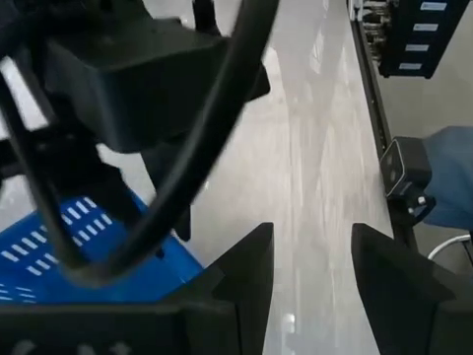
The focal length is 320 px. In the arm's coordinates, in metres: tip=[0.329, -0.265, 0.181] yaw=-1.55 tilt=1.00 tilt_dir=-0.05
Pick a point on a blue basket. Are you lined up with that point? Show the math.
Blue basket: at (13, 274)
Where the gripper would land if it went straight down: (273, 342)
Gap right in the image ≈ -0.201 m
Gap up in the image ≈ 0.037 m
Image right, in the arm's axes = (cos(yaw), sin(yaw)) = (cos(-1.55), sin(-1.55)) = (0.021, -1.000)
Image up, in the arm's axes = (-sin(yaw), cos(yaw)) = (1.000, 0.021)
Move = gap right × image right + gap up × image up = -0.201 × (0.021, -1.000) + 0.037 × (1.000, 0.021) = (0.033, 0.202) m
Target = tip + move = (0.329, -0.265) + (0.033, 0.202) = (0.362, -0.063) m
Distance to move = √(0.033² + 0.202²) = 0.205 m
Lined up (within 0.02 m)? 0.205 ≥ 0.02, so no
